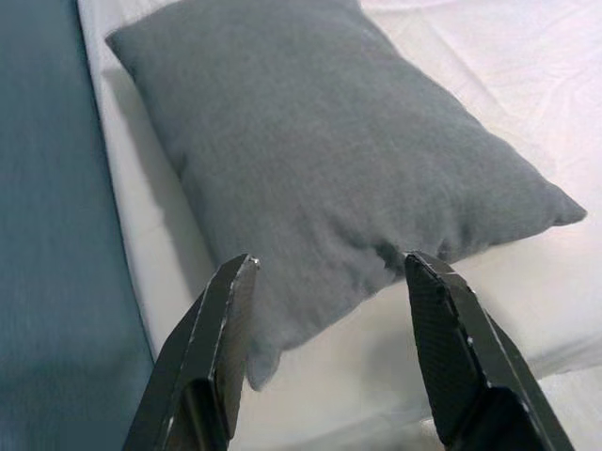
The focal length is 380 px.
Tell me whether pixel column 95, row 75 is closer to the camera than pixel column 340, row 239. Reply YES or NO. NO
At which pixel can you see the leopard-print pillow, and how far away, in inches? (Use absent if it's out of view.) absent
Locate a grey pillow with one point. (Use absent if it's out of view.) column 320, row 159
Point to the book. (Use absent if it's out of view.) absent
